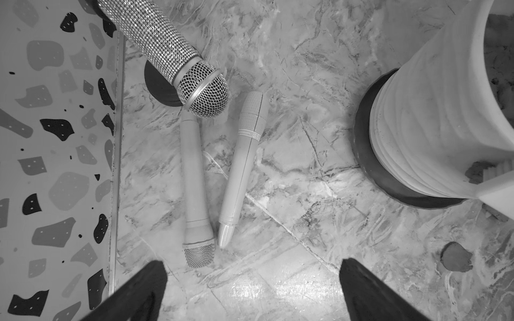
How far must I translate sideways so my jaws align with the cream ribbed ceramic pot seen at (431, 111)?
Looks like 0.173 metres right.
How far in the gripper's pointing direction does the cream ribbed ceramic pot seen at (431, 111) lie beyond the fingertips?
The cream ribbed ceramic pot seen at (431, 111) is 0.117 metres ahead.
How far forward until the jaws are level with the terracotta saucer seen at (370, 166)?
0.202 metres more.
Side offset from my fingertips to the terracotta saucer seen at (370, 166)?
Approximately 0.191 metres right.
